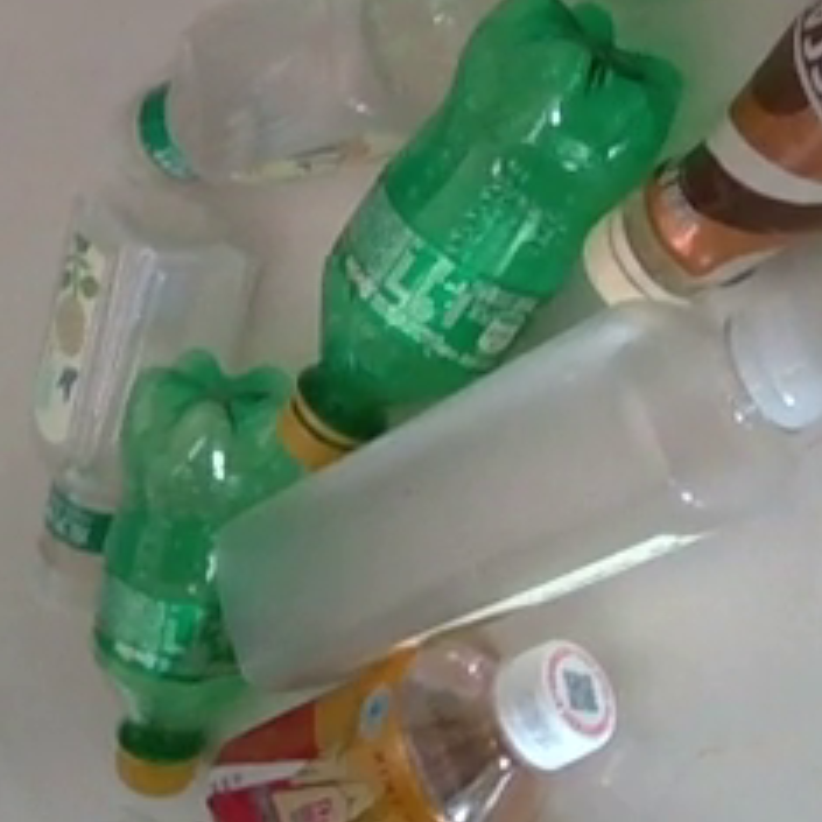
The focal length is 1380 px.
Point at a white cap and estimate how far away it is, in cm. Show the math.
Location: (550, 690)
Opposite edges: (529, 653), (581, 756)
Size in pixels = sqrt((581 - 529)^2 + (756 - 653)^2) = 115 px
True size: about 2.9 cm
Distance = focal length * true size / size in pixels = 1380 * 2.9 / 115 = 34.8 cm
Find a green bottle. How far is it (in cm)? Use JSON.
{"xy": [201, 449], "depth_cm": 44.1}
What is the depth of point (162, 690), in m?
0.46
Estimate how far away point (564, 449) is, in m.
0.34
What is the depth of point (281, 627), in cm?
40.7
